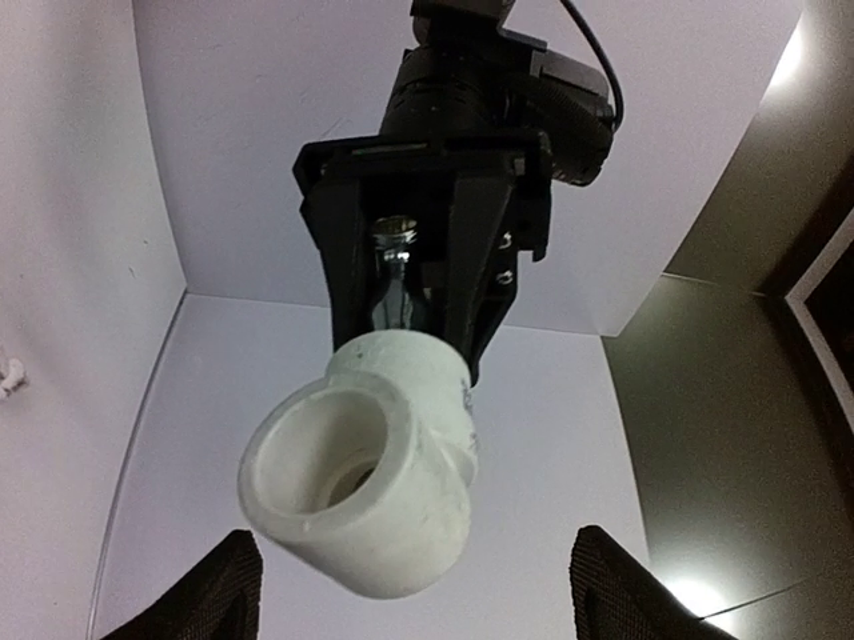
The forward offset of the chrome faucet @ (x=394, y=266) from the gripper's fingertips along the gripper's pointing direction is 7.7 cm.
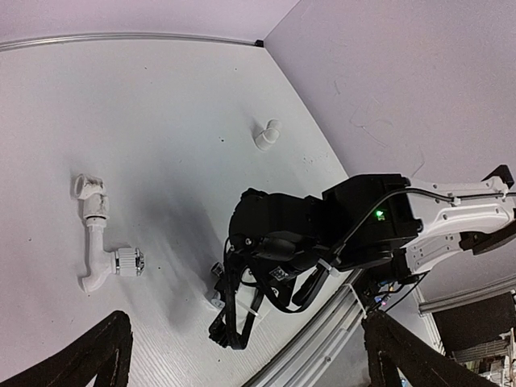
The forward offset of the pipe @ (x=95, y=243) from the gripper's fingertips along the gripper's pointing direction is 18.6 cm.
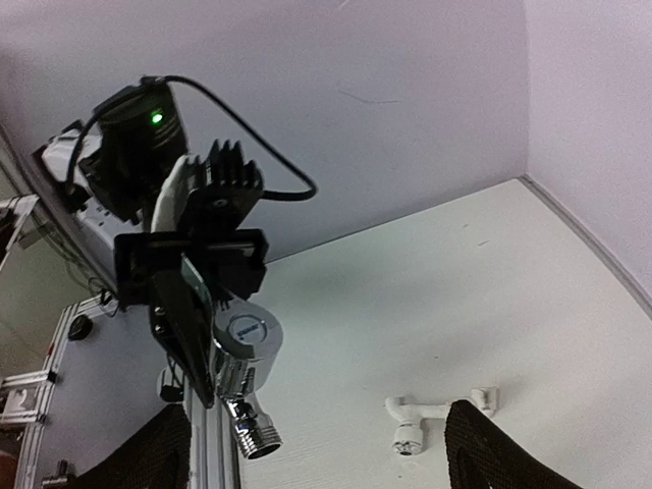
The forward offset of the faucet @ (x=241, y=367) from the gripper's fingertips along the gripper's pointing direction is 3.5 cm.
